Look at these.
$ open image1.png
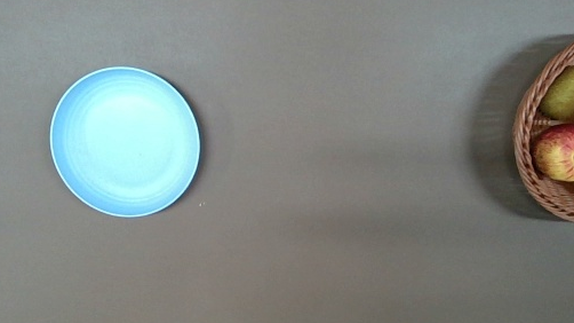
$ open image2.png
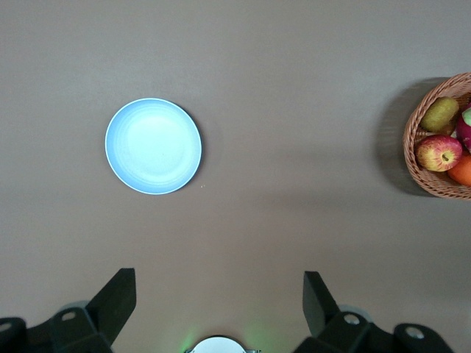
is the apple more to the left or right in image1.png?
right
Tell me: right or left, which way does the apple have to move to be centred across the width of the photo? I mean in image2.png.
left
